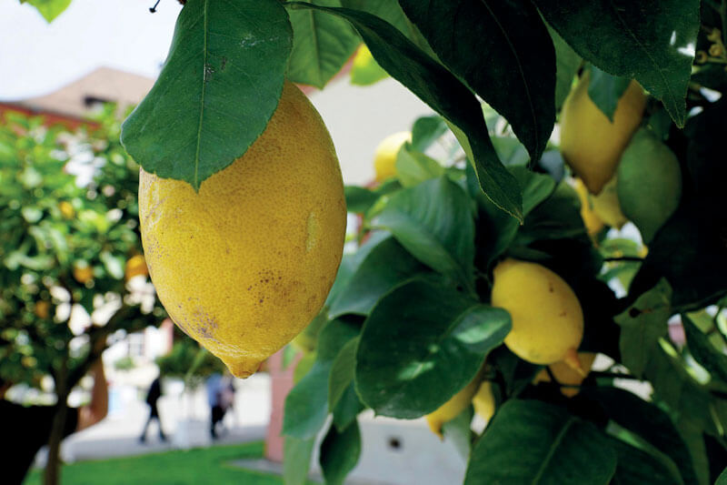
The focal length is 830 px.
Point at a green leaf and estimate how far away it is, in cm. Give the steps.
Pixel: (424, 347)
Edge pixels: (359, 394), (484, 305)
Span in pixels = sqrt((484 - 359)^2 + (394 - 305)^2) = 153 px
Real span ≈ 8.7 cm
Distance = focal length * real span / span in pixels = 830 * 8.7 / 153 = 47.2 cm
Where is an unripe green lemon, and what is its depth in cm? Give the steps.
Pixel: (649, 183)
Edge pixels: (645, 128), (650, 241)
Span in pixels = sqrt((650 - 645)^2 + (241 - 128)^2) = 113 px
Real span ≈ 7.0 cm
Distance = focal length * real span / span in pixels = 830 * 7.0 / 113 = 51.4 cm
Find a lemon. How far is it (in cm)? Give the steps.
Pixel: (251, 239)
Edge pixels: (202, 343), (313, 108)
Span in pixels = sqrt((313 - 202)^2 + (343 - 108)^2) = 260 px
Real span ≈ 10.7 cm
Distance = focal length * real span / span in pixels = 830 * 10.7 / 260 = 34.2 cm
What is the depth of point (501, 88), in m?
0.351
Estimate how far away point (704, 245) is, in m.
0.498
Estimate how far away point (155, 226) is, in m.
0.343
